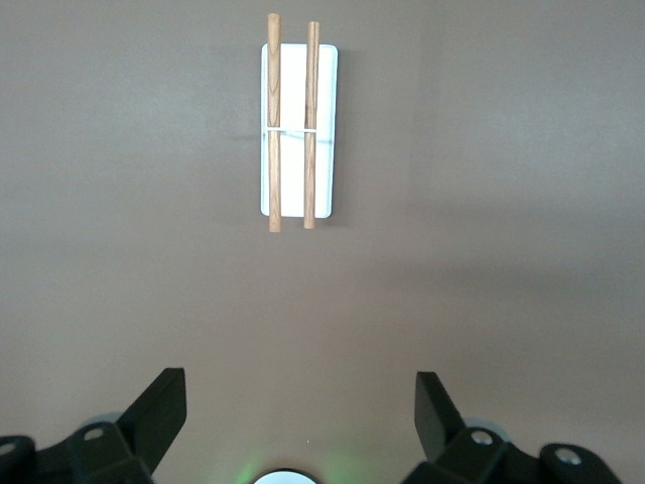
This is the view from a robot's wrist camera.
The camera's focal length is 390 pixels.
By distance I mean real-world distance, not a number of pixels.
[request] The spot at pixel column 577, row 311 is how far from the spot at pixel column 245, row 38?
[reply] 64 centimetres
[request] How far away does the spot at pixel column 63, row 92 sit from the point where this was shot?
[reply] 56 centimetres
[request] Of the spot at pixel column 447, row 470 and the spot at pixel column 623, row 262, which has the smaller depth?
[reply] The spot at pixel column 447, row 470
